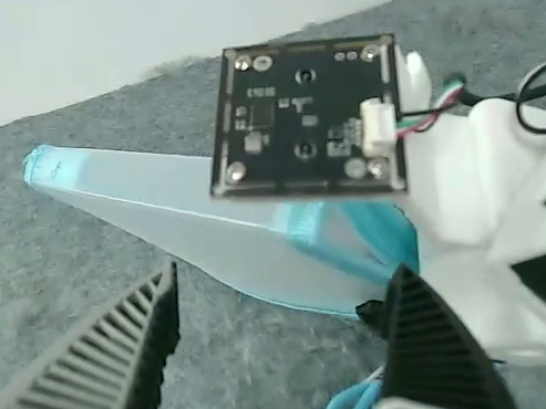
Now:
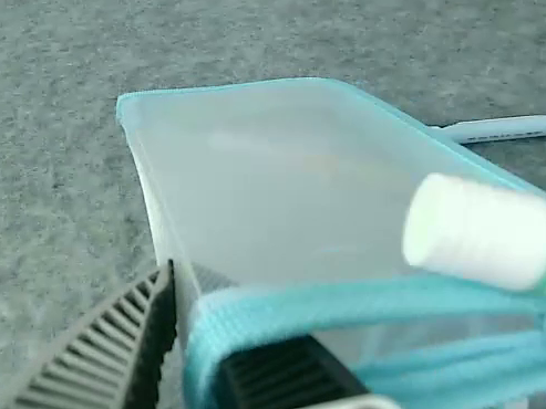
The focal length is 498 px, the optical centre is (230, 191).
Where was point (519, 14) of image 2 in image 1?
out of view
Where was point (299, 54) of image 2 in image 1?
hidden
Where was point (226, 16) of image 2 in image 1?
hidden
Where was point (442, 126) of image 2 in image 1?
hidden
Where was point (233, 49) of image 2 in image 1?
hidden
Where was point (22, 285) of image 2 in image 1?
hidden
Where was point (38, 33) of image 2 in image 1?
[159, 124]
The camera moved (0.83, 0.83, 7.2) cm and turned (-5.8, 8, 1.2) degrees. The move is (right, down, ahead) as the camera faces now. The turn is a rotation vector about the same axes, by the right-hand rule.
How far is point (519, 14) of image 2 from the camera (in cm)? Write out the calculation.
Same point in image 1: out of view, so can't triangulate
Depth by eye ≈ 32.5 cm
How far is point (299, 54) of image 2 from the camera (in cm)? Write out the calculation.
Same point in image 1: hidden, so can't triangulate
Depth by eye ≈ 32.0 cm
